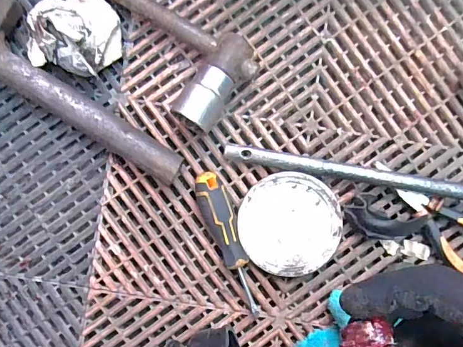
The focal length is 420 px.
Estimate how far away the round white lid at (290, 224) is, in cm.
42.8
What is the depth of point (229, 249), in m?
0.405
